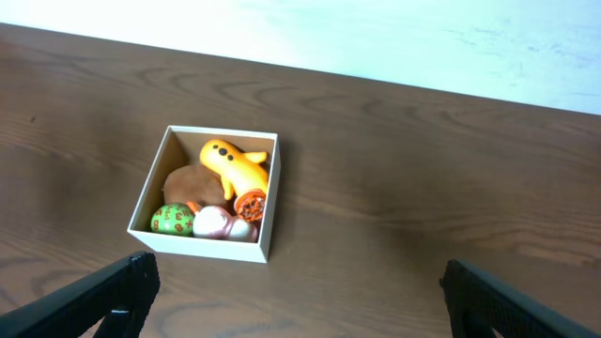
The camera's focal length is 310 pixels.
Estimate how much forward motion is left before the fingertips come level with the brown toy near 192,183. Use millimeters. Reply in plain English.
Around 346 millimeters forward.
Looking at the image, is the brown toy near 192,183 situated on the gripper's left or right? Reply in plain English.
Left, judging by the image.
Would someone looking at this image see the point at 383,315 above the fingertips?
No.
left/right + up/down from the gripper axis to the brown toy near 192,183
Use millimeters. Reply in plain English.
It's 165 millimeters left and 147 millimeters down.
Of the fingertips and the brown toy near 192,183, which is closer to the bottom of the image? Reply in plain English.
The fingertips are nearer the bottom of the image than the brown toy near 192,183.
